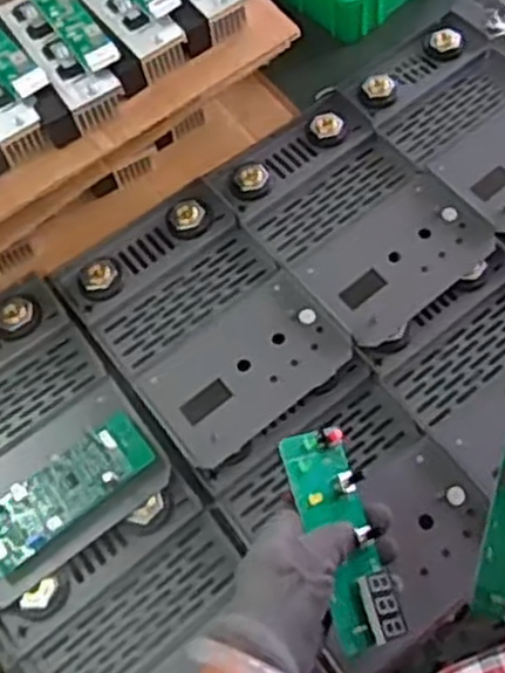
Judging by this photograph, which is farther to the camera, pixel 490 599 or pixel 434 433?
pixel 434 433

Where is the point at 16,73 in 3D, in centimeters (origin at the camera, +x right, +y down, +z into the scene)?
(-17.5, -19.7, 65.5)

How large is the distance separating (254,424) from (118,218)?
9.25 inches

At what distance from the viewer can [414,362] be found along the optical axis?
0.703 metres

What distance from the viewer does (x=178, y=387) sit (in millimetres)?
692

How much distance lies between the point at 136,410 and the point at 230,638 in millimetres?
236

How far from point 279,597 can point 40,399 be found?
0.313 meters

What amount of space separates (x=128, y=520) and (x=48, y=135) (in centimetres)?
29.3

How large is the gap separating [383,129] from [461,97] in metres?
0.089

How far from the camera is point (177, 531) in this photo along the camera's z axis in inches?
26.43

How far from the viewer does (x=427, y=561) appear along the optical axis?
639mm

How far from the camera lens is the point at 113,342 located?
0.731m

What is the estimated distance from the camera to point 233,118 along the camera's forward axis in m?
0.817

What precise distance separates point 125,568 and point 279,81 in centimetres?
47.9

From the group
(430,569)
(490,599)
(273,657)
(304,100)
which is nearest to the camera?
(273,657)

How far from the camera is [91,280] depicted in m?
0.743

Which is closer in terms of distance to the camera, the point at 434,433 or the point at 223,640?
the point at 223,640

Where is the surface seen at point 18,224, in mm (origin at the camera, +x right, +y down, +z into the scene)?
(-189, -93, 730)

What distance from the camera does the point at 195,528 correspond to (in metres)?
0.671

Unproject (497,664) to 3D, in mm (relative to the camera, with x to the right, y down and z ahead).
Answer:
(93, 122, 339)

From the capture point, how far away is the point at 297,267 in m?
0.729

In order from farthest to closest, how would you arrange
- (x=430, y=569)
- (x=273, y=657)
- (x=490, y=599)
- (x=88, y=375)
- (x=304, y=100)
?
(x=304, y=100)
(x=88, y=375)
(x=430, y=569)
(x=490, y=599)
(x=273, y=657)
